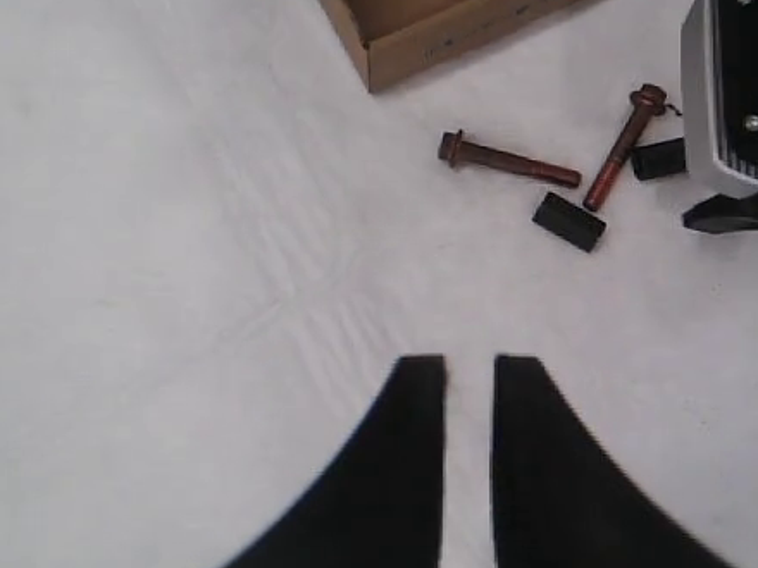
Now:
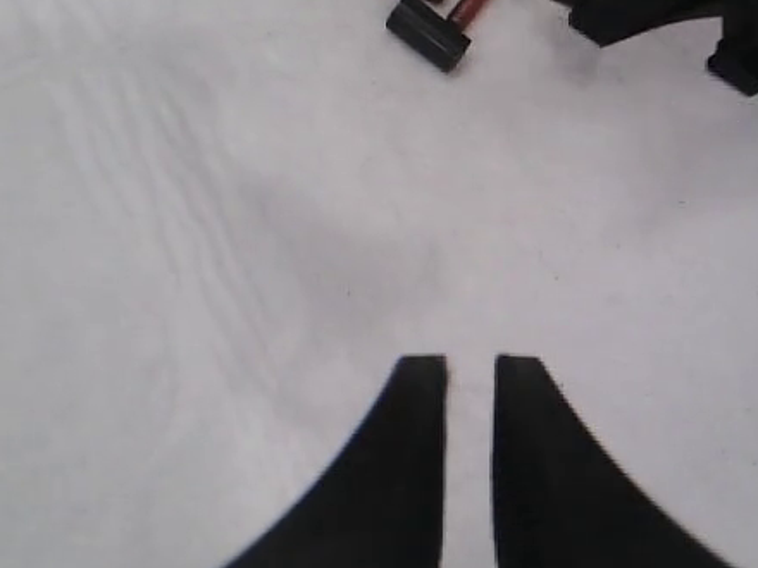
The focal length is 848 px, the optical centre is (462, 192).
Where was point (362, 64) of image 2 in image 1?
[518, 257]
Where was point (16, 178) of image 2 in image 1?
[276, 402]
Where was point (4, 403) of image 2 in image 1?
out of view
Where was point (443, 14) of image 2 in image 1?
[579, 201]
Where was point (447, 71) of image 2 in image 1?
[588, 250]
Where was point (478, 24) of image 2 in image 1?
[610, 200]
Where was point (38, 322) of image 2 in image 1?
hidden
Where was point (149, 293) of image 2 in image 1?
hidden
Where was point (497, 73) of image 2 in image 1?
[634, 241]
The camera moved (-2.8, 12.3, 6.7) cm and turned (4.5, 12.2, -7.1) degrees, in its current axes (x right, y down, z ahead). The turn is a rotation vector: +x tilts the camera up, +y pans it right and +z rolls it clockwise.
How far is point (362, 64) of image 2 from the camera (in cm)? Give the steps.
Match in image 1: (518, 257)
Lens distortion: small
With the camera's turn undone = (518, 257) rotated by (-4.5, -12.2, 7.1) degrees = (324, 321)
Disparity in y = 321 − 64 = 257 px
Pixels from centre = 321 − 192 = 129 px
Depth = (focal length × move down − pixels from centre × move ahead) ÷ disparity = (848 × 12.3 − 129 × 6.7) ÷ 257 = (10430.4 − 864.3) ÷ 257 = 9566.1 ÷ 257 = 37.2 cm
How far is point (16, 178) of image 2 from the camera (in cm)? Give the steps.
Match in image 1: (276, 402)
Lens distortion: small
With the camera's turn undone = (276, 402) rotated by (-4.5, -12.2, 7.1) degrees = (35, 455)
Disparity in y = 455 − 178 = 277 px
Pixels from centre = 455 − 192 = 263 px
Depth = (focal length × move down − pixels from centre × move ahead) ÷ disparity = (848 × 12.3 − 263 × 6.7) ÷ 277 = (10430.4 − 1762.1) ÷ 277 = 8668.3 ÷ 277 = 31.3 cm
